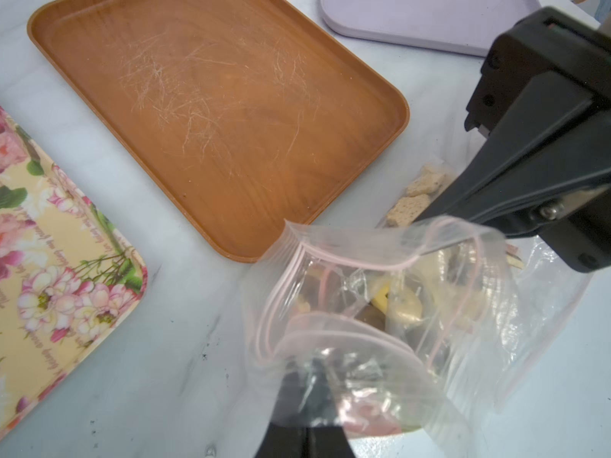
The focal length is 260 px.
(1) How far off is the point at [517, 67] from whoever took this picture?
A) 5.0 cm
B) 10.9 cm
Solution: B) 10.9 cm
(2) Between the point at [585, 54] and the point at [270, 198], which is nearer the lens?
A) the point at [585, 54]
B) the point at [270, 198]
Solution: A) the point at [585, 54]
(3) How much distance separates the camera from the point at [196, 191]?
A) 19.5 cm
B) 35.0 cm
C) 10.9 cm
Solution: A) 19.5 cm
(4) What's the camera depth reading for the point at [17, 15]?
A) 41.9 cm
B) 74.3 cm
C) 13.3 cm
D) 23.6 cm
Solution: D) 23.6 cm
